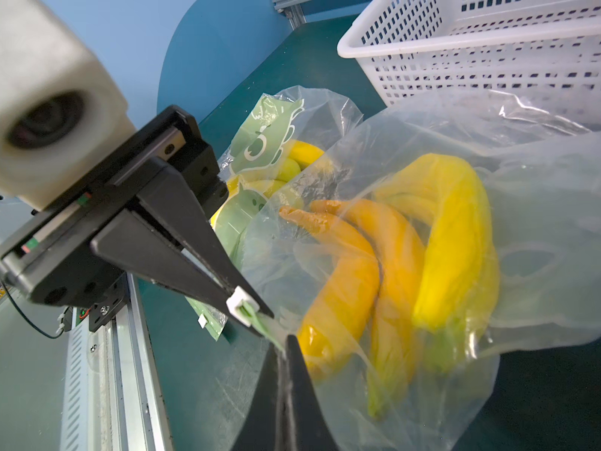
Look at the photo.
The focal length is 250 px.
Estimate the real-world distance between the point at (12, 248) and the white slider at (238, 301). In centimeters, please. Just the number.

9.3

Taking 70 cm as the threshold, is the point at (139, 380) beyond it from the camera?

no

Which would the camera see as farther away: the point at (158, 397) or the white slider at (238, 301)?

point at (158, 397)

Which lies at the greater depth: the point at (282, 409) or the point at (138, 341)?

point at (138, 341)

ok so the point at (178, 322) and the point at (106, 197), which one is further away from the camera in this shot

point at (178, 322)

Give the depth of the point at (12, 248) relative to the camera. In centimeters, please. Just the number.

9.1

